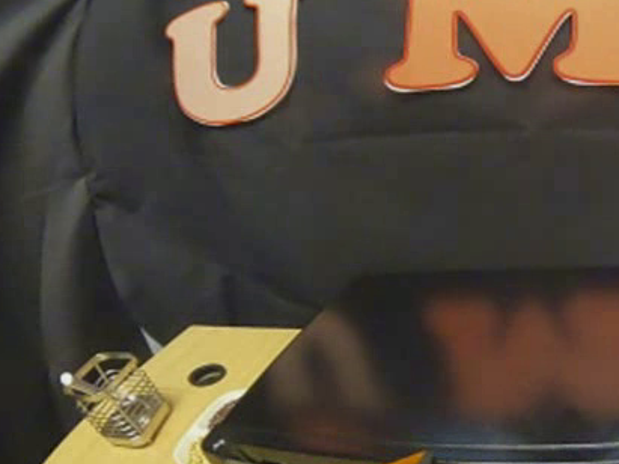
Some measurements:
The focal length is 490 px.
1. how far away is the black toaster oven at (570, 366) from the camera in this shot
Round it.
20 cm.
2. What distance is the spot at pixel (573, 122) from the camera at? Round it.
51 cm.
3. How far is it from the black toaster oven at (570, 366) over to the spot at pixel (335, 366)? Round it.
12 cm.
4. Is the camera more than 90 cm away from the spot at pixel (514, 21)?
No.
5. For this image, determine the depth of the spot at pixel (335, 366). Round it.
25 cm.
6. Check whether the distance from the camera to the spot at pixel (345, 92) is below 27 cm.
No.
